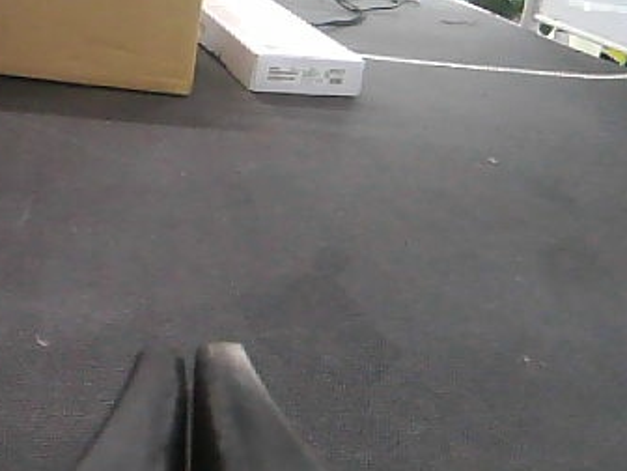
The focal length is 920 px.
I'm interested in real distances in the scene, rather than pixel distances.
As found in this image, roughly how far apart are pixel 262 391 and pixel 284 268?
512mm

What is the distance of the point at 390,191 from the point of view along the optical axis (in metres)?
0.804

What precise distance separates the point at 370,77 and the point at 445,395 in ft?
2.561

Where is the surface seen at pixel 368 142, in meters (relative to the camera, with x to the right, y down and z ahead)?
(0.056, -0.093, 0.942)

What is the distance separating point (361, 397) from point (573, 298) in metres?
0.229

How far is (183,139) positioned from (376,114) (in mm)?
277

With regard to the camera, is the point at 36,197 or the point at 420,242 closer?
the point at 36,197

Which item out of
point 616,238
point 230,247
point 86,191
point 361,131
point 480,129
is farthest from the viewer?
point 480,129

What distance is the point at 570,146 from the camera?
3.445ft

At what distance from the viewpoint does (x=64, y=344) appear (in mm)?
481

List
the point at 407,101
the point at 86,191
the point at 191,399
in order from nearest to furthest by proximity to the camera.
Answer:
the point at 191,399 → the point at 86,191 → the point at 407,101

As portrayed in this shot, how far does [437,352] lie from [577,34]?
1.368 metres

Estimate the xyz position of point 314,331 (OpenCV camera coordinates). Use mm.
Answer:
(0, 56, 546)

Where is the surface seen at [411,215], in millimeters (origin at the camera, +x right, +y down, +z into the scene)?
(78, -16, 756)

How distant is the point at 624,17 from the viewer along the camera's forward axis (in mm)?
1641

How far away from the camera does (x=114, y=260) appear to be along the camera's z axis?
58.6 cm

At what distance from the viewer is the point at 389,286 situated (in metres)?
0.621

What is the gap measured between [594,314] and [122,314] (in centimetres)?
31.2

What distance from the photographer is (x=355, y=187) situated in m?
0.800

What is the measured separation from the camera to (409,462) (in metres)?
0.445

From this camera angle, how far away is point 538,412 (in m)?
0.509

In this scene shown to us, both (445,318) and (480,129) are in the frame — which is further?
(480,129)

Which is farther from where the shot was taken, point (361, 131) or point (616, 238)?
point (361, 131)
